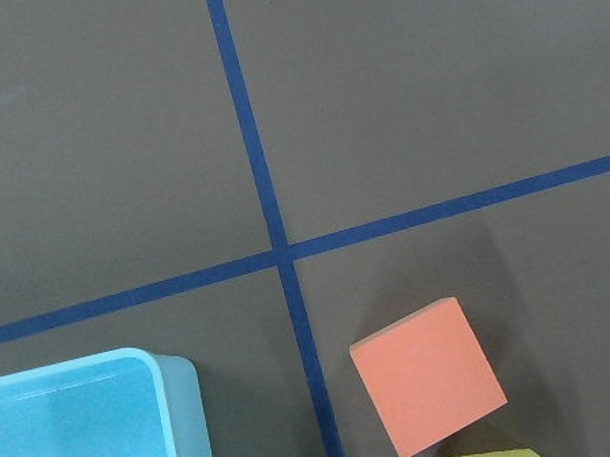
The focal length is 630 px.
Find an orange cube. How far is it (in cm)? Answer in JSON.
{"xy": [426, 371], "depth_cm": 32.8}
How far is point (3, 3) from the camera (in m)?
0.406
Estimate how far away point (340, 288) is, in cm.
39.0
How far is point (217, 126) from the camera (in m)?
0.401
